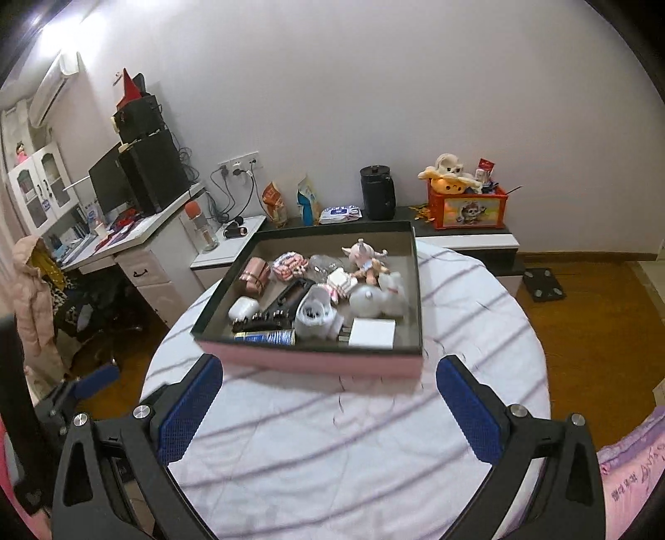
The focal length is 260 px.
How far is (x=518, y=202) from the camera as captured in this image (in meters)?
1.016

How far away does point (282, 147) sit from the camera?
41.74 inches

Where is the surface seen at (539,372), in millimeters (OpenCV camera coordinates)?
(244, 101, 207)

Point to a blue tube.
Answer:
(266, 337)

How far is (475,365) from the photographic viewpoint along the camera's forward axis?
0.242 m

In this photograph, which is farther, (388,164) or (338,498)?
(388,164)

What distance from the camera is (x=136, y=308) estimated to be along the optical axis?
160.8 cm

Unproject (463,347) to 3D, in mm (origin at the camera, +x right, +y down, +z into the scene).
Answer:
(159, 74, 263)

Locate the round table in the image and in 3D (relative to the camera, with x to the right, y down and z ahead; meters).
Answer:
(353, 435), at (0.026, 0.150, 0.221)

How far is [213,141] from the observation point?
1056 mm

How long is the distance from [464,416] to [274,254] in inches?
16.96

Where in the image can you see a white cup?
[314, 315]

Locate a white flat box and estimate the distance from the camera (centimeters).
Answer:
(371, 332), 28.2 centimeters

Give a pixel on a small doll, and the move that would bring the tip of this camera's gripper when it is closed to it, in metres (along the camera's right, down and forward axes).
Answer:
(366, 259), offset (0.056, -0.073, 0.245)

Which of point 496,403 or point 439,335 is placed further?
point 439,335

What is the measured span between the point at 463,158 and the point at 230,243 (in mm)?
1171

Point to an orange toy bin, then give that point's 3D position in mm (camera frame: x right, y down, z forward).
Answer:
(467, 207), at (560, -309, 886)

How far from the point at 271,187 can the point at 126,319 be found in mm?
1467

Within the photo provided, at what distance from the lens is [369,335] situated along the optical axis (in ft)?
0.915

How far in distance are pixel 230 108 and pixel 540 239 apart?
1824 mm

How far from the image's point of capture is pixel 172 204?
3.286ft

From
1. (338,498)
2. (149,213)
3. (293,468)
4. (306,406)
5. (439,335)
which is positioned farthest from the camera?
(149,213)

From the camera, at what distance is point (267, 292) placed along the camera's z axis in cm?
40.7
